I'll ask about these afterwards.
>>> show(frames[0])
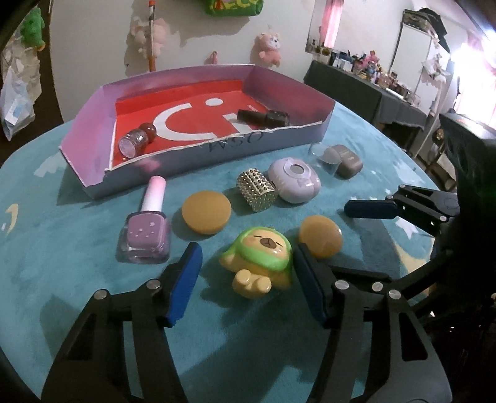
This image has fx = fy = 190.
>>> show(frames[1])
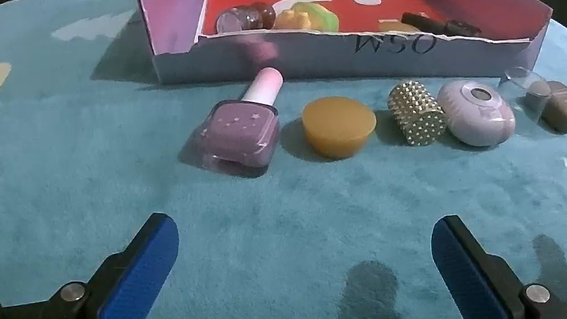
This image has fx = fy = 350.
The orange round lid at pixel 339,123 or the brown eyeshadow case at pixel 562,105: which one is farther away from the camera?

brown eyeshadow case

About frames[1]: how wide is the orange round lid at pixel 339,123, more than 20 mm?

yep

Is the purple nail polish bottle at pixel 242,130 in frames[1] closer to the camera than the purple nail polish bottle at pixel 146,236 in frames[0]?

nope

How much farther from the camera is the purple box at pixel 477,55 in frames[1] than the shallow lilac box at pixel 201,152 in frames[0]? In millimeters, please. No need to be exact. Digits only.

70

